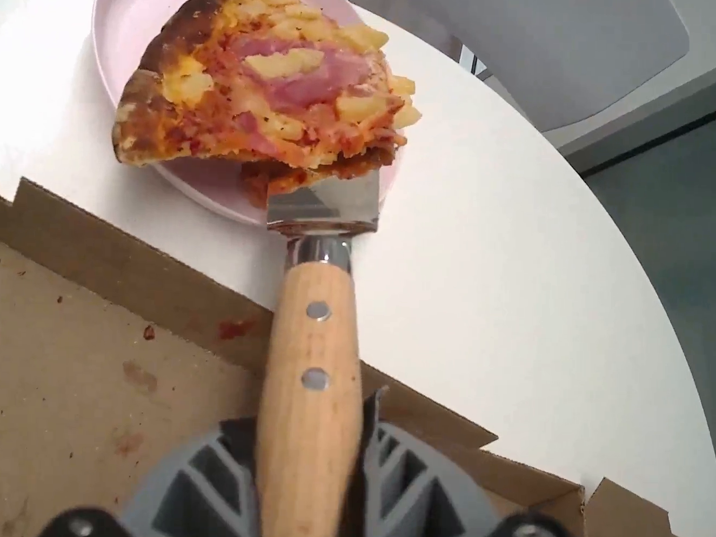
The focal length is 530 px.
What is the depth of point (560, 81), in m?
0.859
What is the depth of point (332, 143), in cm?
21.1
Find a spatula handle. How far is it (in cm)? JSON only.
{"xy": [309, 403], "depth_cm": 10.4}
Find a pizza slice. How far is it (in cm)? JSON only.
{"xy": [213, 105], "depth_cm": 21.2}
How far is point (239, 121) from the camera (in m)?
0.212
